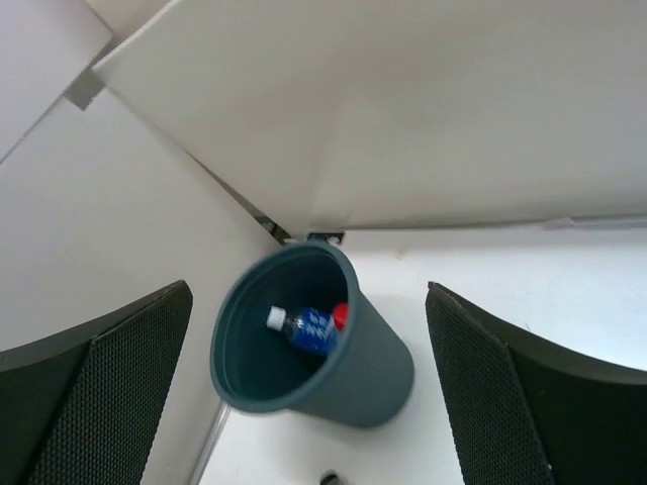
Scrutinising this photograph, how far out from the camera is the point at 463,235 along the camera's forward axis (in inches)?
27.68

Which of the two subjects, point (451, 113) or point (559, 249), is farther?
point (559, 249)

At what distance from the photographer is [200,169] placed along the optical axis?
32.58 inches

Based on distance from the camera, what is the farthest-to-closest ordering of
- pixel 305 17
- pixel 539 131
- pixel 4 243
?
1. pixel 4 243
2. pixel 539 131
3. pixel 305 17

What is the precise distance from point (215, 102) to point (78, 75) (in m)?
0.223

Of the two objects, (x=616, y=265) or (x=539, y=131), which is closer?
(x=539, y=131)

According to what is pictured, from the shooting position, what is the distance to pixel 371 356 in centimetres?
48.9

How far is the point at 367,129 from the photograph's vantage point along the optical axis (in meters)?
0.587

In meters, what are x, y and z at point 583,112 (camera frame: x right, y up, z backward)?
(0.299, 0.156, -0.449)

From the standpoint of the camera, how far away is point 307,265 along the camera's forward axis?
1.887 ft

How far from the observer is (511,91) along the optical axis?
1.496ft

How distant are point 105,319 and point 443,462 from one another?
1.793ft

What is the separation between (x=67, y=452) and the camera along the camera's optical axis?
0.262 feet

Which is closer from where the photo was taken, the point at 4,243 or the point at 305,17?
the point at 305,17

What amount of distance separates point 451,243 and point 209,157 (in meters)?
0.496

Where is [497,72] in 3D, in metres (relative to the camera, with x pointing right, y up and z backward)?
(0.195, 0.198, -0.440)

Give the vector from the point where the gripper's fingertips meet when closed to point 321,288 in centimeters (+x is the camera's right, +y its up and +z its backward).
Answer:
(0.4, -4.5, -46.7)

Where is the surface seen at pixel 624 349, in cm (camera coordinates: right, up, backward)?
(37.1, -12.4, -48.3)

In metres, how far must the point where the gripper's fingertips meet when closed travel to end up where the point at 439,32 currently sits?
0.391

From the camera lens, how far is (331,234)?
0.906 metres

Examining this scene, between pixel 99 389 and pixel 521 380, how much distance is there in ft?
0.304

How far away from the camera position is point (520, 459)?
3.13 inches

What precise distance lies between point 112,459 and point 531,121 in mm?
535

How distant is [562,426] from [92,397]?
9.5 cm

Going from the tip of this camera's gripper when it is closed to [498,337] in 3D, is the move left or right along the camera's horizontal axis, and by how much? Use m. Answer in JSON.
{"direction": "right", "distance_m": 0.048}

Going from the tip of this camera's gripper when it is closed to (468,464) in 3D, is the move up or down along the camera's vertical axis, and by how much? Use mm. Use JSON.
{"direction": "down", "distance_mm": 43}

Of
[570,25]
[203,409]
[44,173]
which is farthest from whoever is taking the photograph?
[203,409]
